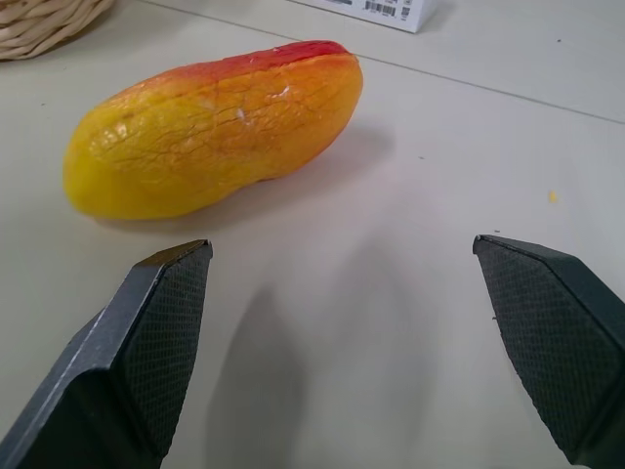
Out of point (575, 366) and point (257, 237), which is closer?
point (575, 366)

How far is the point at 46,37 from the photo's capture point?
19.8cm

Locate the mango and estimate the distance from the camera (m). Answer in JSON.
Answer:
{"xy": [210, 128], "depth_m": 0.118}

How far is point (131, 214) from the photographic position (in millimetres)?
125

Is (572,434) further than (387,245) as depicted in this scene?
No

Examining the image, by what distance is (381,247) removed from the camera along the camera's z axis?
0.458ft

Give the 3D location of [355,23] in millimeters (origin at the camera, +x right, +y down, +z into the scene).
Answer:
(34, -146, 265)

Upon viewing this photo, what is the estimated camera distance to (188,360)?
8.1 cm

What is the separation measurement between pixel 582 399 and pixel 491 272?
0.04 m

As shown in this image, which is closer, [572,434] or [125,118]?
[572,434]

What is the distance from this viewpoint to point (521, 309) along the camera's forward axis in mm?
81

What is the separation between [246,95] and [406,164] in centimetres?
8.0

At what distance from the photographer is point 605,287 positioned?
67 millimetres

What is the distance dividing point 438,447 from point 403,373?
0.02 meters

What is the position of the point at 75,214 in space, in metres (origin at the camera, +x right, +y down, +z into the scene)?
(-0.082, -0.007, 0.135)

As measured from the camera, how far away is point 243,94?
0.397 feet

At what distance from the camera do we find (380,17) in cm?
25.6

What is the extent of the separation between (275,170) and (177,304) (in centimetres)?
7.5
